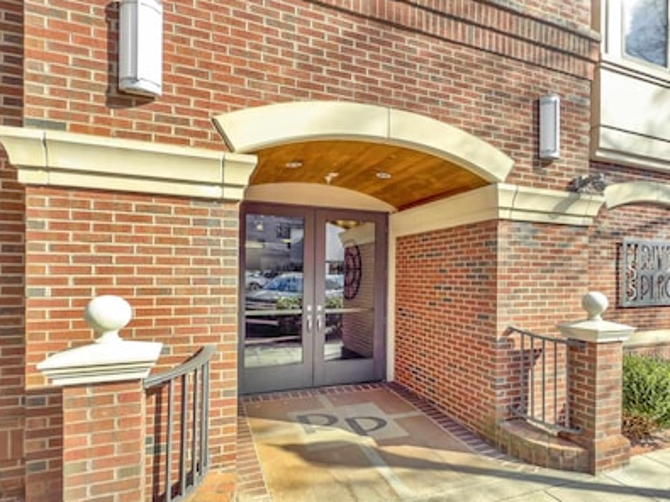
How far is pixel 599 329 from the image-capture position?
11.2ft

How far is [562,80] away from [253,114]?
10.6 feet

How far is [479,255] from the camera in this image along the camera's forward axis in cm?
432

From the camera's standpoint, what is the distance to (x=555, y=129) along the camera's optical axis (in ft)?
13.7

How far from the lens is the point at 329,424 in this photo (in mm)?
4616

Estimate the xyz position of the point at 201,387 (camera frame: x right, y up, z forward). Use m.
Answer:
(-0.91, -0.98, 3.21)

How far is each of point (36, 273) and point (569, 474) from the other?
4196 millimetres

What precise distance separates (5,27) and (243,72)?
1.52 metres

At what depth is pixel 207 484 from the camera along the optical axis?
10.1 ft

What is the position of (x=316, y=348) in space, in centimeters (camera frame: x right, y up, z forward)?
(-21, -135, 602)

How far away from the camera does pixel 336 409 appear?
16.7 ft

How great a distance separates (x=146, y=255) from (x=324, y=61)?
2.03 meters

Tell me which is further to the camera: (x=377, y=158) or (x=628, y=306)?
(x=628, y=306)

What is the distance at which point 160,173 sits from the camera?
321cm

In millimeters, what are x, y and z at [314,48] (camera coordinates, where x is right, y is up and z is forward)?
(-125, 1611, 3686)

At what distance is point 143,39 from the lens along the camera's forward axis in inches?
124

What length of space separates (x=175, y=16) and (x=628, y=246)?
5.68 metres

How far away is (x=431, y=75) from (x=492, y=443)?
11.6 ft

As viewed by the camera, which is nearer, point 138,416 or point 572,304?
point 138,416

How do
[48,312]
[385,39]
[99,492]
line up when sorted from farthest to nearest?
[385,39] > [48,312] > [99,492]

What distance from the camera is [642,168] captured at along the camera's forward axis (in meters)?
5.48

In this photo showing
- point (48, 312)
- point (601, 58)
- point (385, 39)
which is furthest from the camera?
point (601, 58)

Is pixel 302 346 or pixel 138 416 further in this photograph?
pixel 302 346
